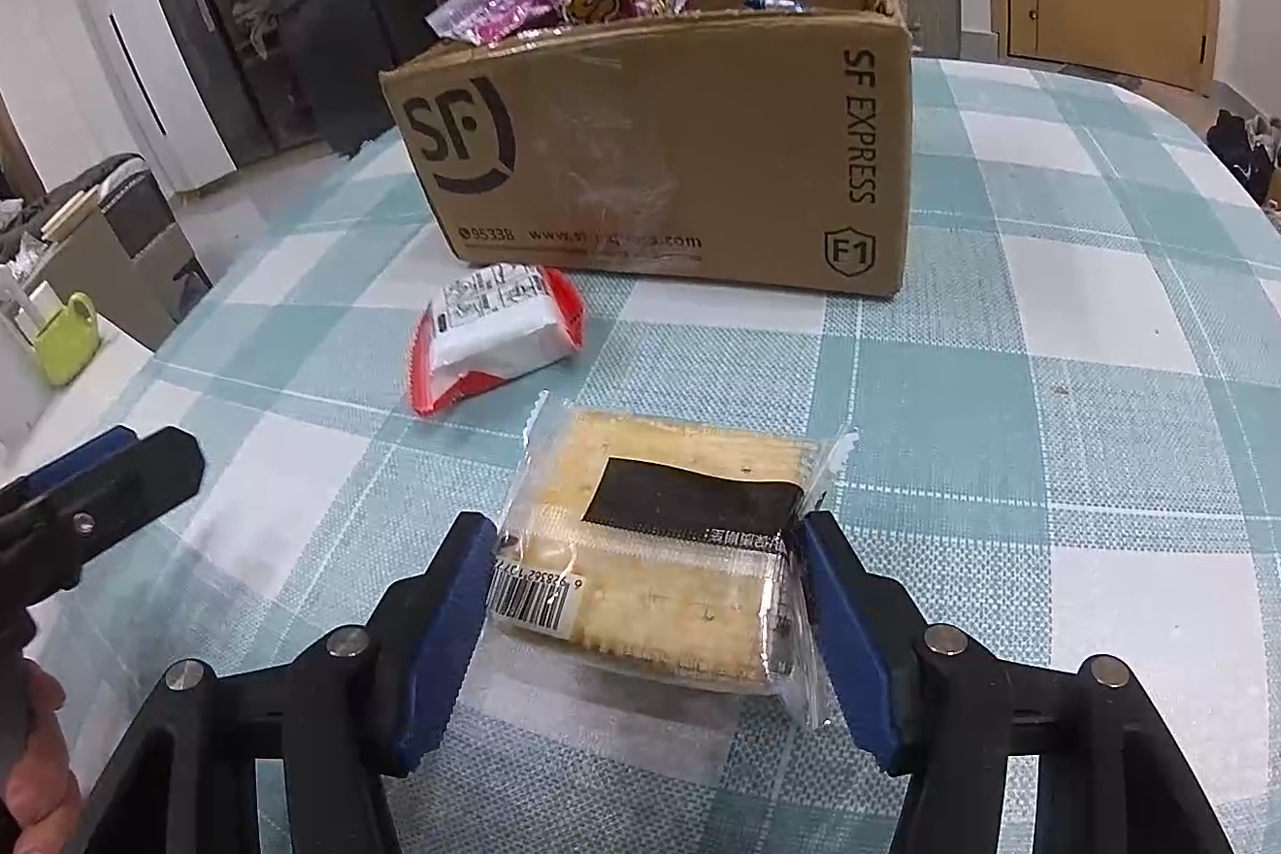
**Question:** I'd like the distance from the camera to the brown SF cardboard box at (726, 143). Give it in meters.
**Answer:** 0.197 meters

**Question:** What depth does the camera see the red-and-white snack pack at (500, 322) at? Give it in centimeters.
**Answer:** 21.9 centimeters

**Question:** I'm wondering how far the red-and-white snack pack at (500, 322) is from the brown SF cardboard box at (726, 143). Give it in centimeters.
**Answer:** 10.6 centimeters

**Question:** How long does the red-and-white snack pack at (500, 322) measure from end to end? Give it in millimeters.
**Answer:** 74 millimeters

